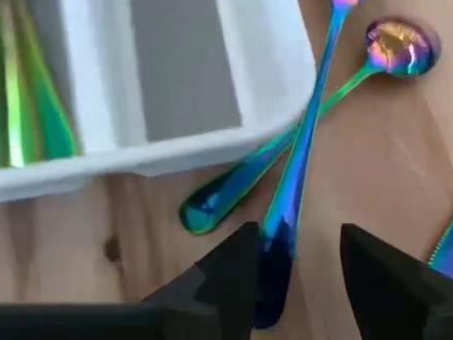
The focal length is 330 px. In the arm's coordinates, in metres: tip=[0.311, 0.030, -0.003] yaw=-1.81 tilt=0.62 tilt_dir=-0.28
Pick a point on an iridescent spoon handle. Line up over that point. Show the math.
Iridescent spoon handle: pixel (292, 193)
Where the gripper would land: (300, 238)
Error right in the picture ≈ -0.002 m
Error up in the picture ≈ 0.016 m
Picture right, in the arm's axes = (cos(yaw), sin(yaw)) = (cos(-1.81), sin(-1.81)) = (-0.237, -0.972)
Picture up, in the arm's axes = (-sin(yaw), cos(yaw)) = (0.972, -0.237)
Move = error right · picture right + error up · picture up = -0.002 · (-0.237, -0.972) + 0.016 · (0.972, -0.237) = (0.016, -0.002) m
New position = tip + move = (0.311, 0.030) + (0.016, -0.002) = (0.327, 0.028) m
Length of the move = √(0.016² + (-0.002)²) = 0.016 m
Lined up before moving (within 0.02 m)? 0.016 < 0.02, so yes
